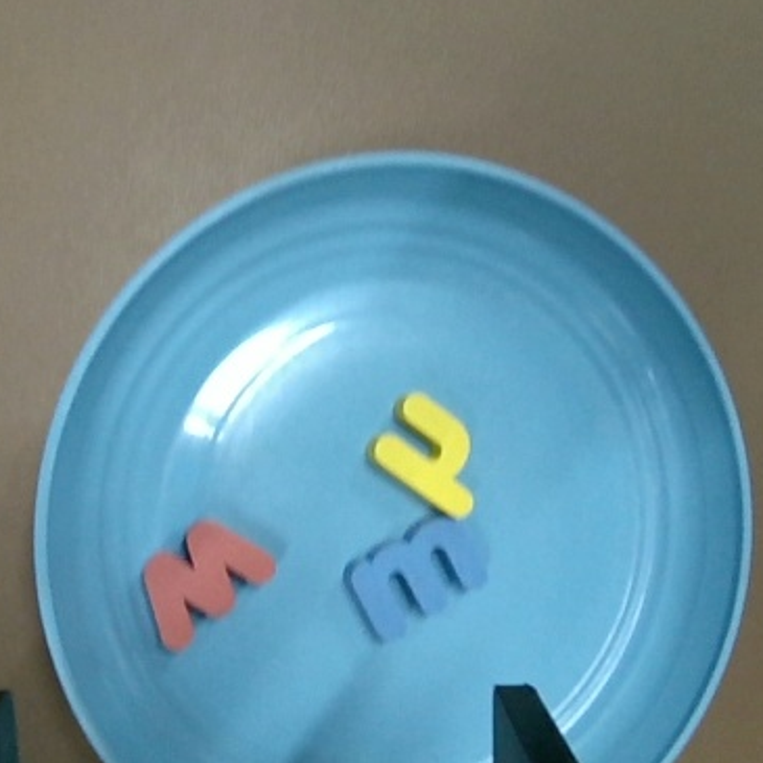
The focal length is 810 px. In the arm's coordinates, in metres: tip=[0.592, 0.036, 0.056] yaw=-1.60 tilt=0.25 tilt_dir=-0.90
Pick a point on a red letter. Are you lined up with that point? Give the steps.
Red letter: at (205, 586)
Spot straight below the gripper: (228, 632)
Error right in the image ~ -0.006 m
Error up in the image ~ 0.014 m
Image right, in the arm's axes = (cos(yaw), sin(yaw)) = (cos(-1.60), sin(-1.60)) = (-0.029, -1.000)
Image up, in the arm's axes = (-sin(yaw), cos(yaw)) = (1.000, -0.029)
Move = error right * image right + error up * image up = -0.006 * (-0.029, -1.000) + 0.014 * (1.000, -0.029) = (0.014, 0.006) m
New position = tip + move = (0.592, 0.036) + (0.014, 0.006) = (0.606, 0.042) m
Distance to move = sqrt(0.014**2 + 0.006**2) = 0.015 m
Lined up (within 0.02 m)? 0.015 < 0.02, so yes
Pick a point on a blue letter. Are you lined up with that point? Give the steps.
Blue letter: at (417, 571)
Spot straight below the gripper: (228, 632)
Error right in the image ~ 0.053 m
Error up in the image ~ 0.015 m
Image right, in the arm's axes = (cos(yaw), sin(yaw)) = (cos(-1.60), sin(-1.60)) = (-0.029, -1.000)
Image up, in the arm's axes = (-sin(yaw), cos(yaw)) = (1.000, -0.029)
Move = error right * image right + error up * image up = 0.053 * (-0.029, -1.000) + 0.015 * (1.000, -0.029) = (0.013, -0.053) m
New position = tip + move = (0.592, 0.036) + (0.013, -0.053) = (0.605, -0.017) m
Distance to move = sqrt(0.013**2 + (-0.053)**2) = 0.055 m
Lined up (within 0.02 m)? 0.055 >= 0.02, so no
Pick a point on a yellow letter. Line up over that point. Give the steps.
Yellow letter: at (421, 463)
Spot straight below the gripper: (228, 632)
Error right in the image ~ 0.054 m
Error up in the image ~ 0.046 m
Image right, in the arm's axes = (cos(yaw), sin(yaw)) = (cos(-1.60), sin(-1.60)) = (-0.029, -1.000)
Image up, in the arm's axes = (-sin(yaw), cos(yaw)) = (1.000, -0.029)
Move = error right * image right + error up * image up = 0.054 * (-0.029, -1.000) + 0.046 * (1.000, -0.029) = (0.044, -0.055) m
New position = tip + move = (0.592, 0.036) + (0.044, -0.055) = (0.636, -0.019) m
Distance to move = sqrt(0.044**2 + (-0.055)**2) = 0.070 m
Lined up already (within 0.02 m)? 0.070 >= 0.02, so no
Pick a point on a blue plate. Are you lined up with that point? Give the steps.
Blue plate: at (577, 379)
Spot straight below the gripper: (228, 632)
Error right in the image ~ 0.105 m
Error up in the image ~ 0.069 m
Image right, in the arm's axes = (cos(yaw), sin(yaw)) = (cos(-1.60), sin(-1.60)) = (-0.029, -1.000)
Image up, in the arm's axes = (-sin(yaw), cos(yaw)) = (1.000, -0.029)
Move = error right * image right + error up * image up = 0.105 * (-0.029, -1.000) + 0.069 * (1.000, -0.029) = (0.066, -0.107) m
New position = tip + move = (0.592, 0.036) + (0.066, -0.107) = (0.658, -0.071) m
Distance to move = sqrt(0.066**2 + (-0.107)**2) = 0.126 m
Lined up (within 0.02 m)? 0.126 >= 0.02, so no
